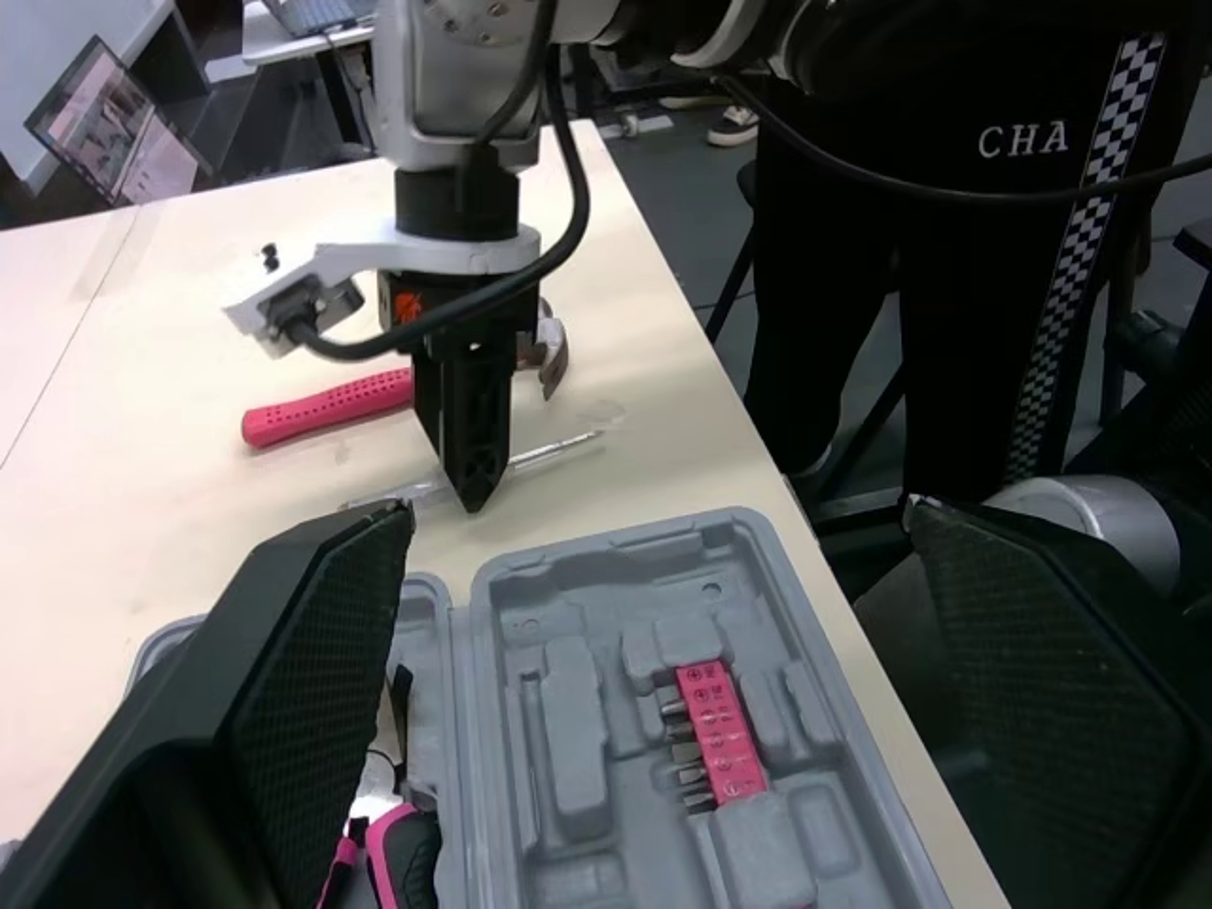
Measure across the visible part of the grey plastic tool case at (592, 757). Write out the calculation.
Real size ≈ 13.3 cm
Edges: (438, 789), (854, 703)
Apparent size = sqrt((854 - 438)^2 + (789 - 703)^2) = 425 px
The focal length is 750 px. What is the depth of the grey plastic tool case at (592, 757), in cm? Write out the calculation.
Distance = focal length * real size / apparent size = 750 * 13.3 / 425 = 23.5 cm
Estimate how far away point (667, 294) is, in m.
0.444
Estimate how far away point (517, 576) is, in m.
0.282
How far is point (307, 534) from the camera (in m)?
0.081
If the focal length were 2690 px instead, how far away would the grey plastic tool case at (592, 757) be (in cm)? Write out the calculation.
Distance = focal length * real size / apparent size = 2690 * 13.3 / 425 = 84.2 cm
